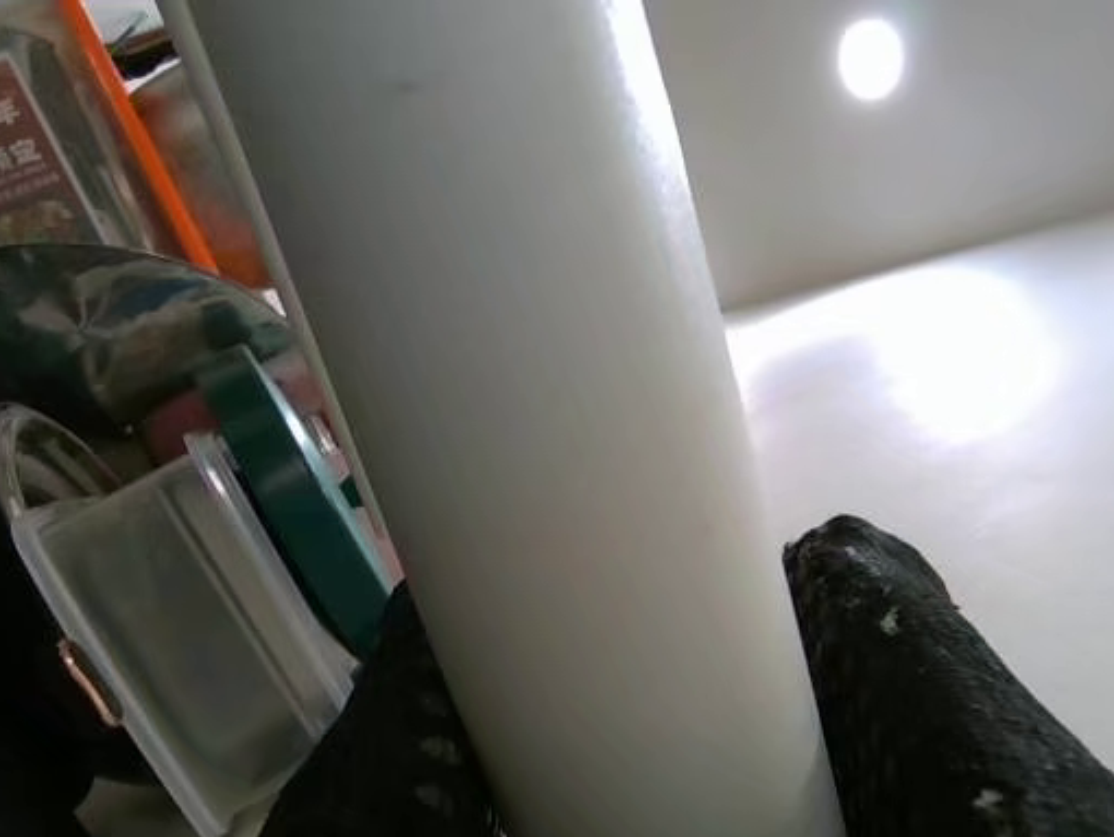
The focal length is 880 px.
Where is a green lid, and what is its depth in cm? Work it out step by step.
Position in the image: (306, 512)
Endpoints: (263, 521), (334, 483)
Apparent span = √((334 - 263)² + (521 - 483)²) = 81 px
True span ≈ 6.2 cm
Distance from the camera = focal length · true span / apparent span = 880 · 6.2 / 81 = 67.4 cm
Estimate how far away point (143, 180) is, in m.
0.94
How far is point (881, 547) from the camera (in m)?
0.08
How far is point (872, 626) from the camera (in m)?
0.07
